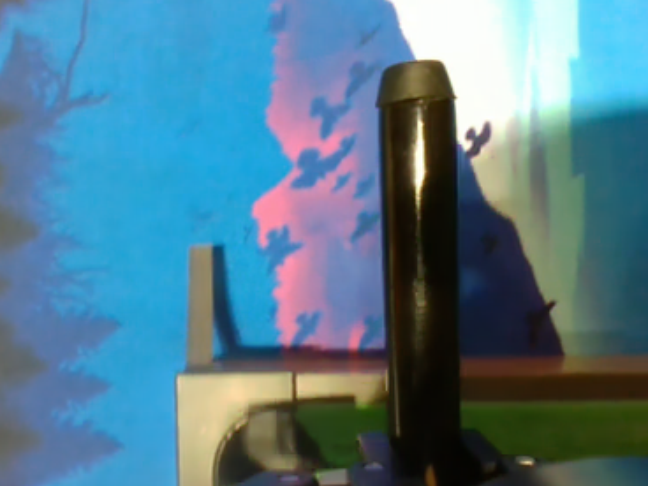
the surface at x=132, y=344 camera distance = 0.320 meters.
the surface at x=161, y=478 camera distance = 0.319 meters.
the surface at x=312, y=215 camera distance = 0.332 meters.
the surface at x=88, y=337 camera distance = 0.319 meters.
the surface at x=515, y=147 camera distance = 0.344 meters.
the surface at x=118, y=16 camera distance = 0.328 meters.
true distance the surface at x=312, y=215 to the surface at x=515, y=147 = 0.091 meters.
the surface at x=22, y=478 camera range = 0.312 meters.
